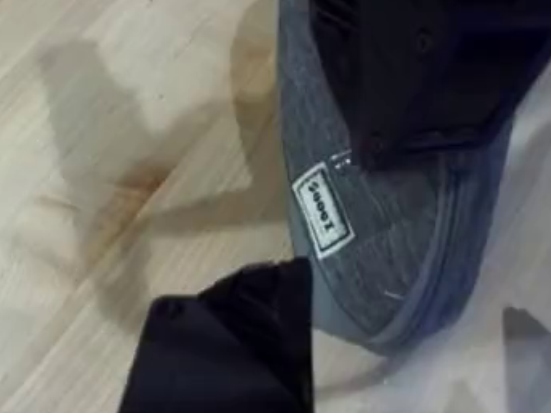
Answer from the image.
camera to the point at (52, 7) distance pls

Its depth is about 33.9cm.

Report the depth value at the point at (516, 212).

I'd estimate 29.3cm.

Camera distance of the white label @ (323, 208)?

24.1cm or so.

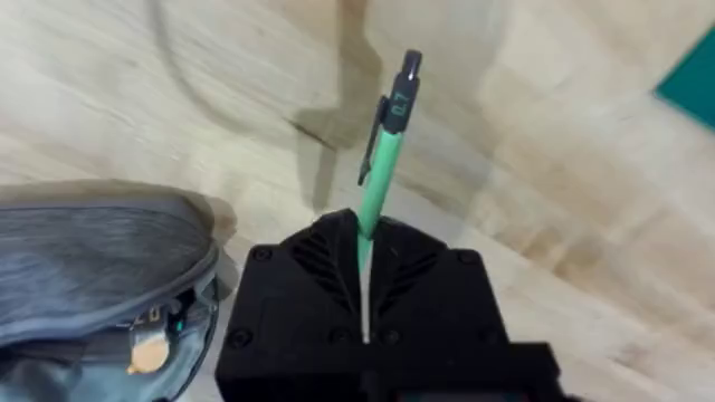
camera to the point at (334, 87) distance pls

Its depth is about 22.0cm.

Report the depth value at the point at (601, 371).

I'd estimate 39.8cm.

Camera distance of the point at (244, 49)?

20.6cm or so.

